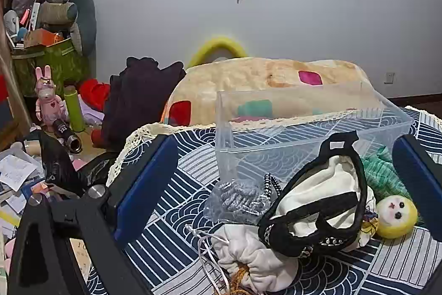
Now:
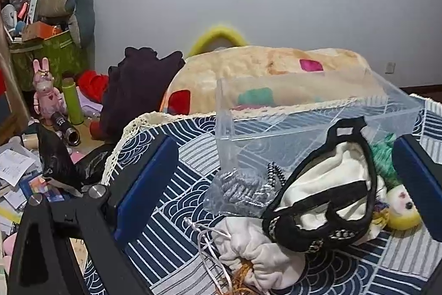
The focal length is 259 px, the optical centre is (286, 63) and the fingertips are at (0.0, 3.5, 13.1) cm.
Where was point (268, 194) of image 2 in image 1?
[264, 203]
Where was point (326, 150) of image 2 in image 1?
[319, 163]
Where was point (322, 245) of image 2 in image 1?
[313, 251]
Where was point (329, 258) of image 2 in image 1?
[321, 264]
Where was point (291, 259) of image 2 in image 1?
[284, 264]
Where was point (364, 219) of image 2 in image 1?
[353, 228]
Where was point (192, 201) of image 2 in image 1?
[193, 209]
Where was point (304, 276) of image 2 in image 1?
[298, 280]
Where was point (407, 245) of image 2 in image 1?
[396, 252]
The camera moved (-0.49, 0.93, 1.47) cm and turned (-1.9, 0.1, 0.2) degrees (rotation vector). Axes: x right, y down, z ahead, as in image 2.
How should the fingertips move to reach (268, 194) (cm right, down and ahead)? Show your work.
Same point in image 1: (264, 203)
Lens distortion: too large to triangulate
Depth ≈ 21.2 cm
Right of the camera ≈ -1.6 cm
Down from the camera ≈ 11.8 cm
From the fingertips = (right, down, depth) - fingertips = (-1.6, 11.8, 21.2) - (0.0, 3.5, 13.1) = (-1.6, 8.3, 8.1) cm
Between the fingers? no
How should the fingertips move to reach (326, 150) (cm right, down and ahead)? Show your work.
Same point in image 1: (319, 163)
Lens distortion: small
With the camera's turn undone = (319, 163) rotated by (1.9, -0.1, -0.2) degrees = (318, 153)
Disparity in x = 318 - 326 = -8 px, too small to triangulate
Depth ≈ 23.8 cm
Right of the camera ≈ 3.8 cm
Down from the camera ≈ 8.4 cm
From the fingertips = (right, down, depth) - fingertips = (3.8, 8.4, 23.8) - (0.0, 3.5, 13.1) = (3.8, 4.9, 10.7) cm
Between the fingers? no
